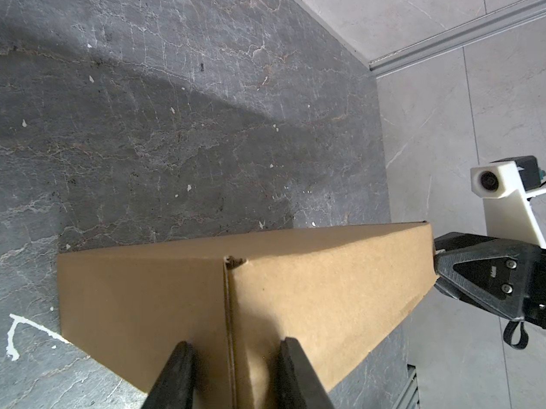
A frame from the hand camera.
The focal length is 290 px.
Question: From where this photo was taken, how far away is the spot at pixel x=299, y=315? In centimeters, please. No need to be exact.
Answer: 10 cm.

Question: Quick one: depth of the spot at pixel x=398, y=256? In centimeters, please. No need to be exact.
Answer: 19 cm from the camera.

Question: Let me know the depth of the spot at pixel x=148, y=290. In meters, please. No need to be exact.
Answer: I'd say 0.10 m.

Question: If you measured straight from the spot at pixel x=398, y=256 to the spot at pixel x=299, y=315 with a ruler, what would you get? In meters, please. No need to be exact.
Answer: Approximately 0.11 m.

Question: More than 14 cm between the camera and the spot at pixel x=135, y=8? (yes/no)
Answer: yes

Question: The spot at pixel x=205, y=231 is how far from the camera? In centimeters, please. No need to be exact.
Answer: That's 27 cm.

